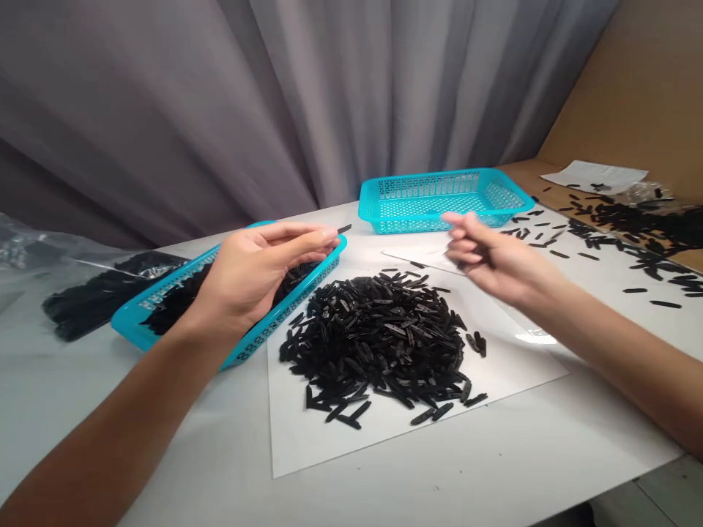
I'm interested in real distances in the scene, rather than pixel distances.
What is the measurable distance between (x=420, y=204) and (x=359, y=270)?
0.257 metres

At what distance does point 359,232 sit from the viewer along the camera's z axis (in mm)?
444

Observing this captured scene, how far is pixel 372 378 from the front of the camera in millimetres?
239

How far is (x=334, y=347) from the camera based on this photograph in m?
0.260

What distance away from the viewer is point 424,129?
0.425 meters

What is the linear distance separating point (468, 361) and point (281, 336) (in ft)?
0.736

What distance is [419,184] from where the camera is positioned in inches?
19.30

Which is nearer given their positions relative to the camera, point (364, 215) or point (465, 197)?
point (364, 215)

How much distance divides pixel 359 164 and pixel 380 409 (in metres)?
0.540

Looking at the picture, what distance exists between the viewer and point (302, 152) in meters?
0.418

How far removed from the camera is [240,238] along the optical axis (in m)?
0.188

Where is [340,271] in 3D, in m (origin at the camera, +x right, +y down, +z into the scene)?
(-0.017, 0.018, 0.374)

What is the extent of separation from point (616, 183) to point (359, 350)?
609 mm

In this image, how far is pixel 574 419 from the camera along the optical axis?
0.192 metres

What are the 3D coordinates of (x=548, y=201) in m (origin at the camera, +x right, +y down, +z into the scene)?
(0.380, -0.159, 0.413)

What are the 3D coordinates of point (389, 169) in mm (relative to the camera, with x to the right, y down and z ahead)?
(87, -279, 498)

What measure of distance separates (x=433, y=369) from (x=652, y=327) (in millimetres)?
244

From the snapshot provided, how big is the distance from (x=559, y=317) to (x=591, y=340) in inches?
1.10

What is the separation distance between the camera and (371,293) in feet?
1.017
